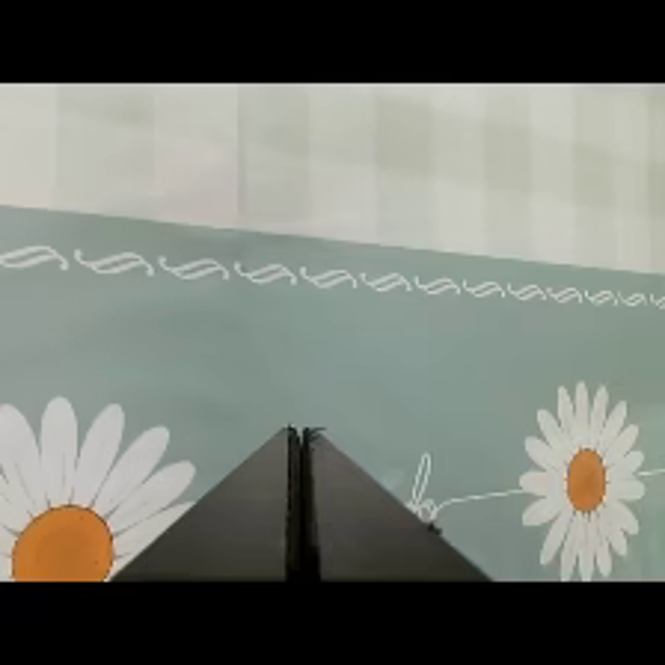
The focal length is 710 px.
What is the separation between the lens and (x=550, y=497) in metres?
0.422

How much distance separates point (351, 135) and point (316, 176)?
3.2 centimetres

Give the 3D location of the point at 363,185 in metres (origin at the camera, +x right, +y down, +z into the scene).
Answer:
(0.027, -0.080, 0.358)

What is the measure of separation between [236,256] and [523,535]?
9.18 inches

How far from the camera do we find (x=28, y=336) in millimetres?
270

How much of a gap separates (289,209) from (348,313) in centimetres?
5.8

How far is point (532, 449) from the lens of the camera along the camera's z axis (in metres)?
0.416

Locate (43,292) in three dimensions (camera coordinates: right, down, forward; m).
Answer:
(-0.103, -0.020, 0.274)

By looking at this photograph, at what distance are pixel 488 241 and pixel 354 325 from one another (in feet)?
0.349

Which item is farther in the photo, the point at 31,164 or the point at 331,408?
the point at 331,408

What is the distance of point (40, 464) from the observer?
27.0 cm

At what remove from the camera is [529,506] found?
412 mm

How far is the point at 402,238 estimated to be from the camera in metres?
0.371

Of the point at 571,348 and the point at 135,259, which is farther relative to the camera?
the point at 571,348

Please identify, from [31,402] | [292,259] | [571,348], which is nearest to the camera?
[31,402]

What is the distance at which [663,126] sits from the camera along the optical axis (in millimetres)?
499

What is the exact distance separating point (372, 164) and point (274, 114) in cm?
5.9

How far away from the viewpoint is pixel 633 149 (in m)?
0.480

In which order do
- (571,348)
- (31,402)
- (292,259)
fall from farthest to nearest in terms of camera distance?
1. (571,348)
2. (292,259)
3. (31,402)

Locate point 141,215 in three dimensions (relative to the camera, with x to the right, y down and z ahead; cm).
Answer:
(-7.0, -5.4, 29.6)

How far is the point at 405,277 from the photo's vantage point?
1.216 feet

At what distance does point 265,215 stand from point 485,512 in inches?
7.97
